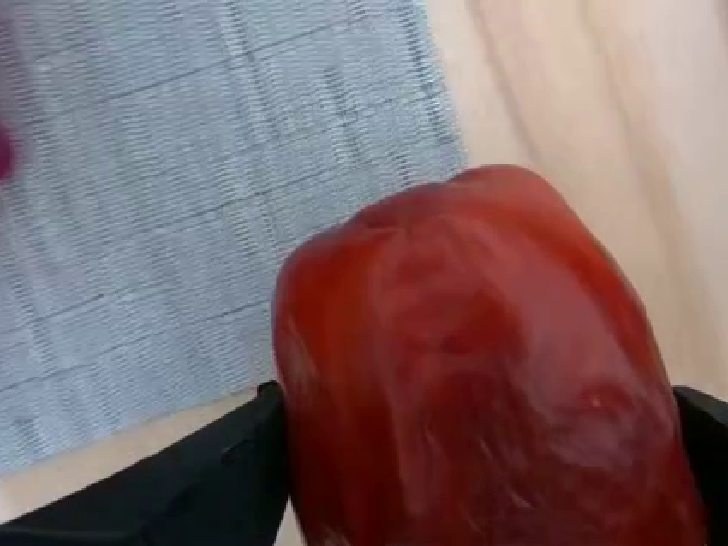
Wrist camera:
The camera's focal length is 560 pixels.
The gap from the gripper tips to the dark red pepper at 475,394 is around 1.2in.
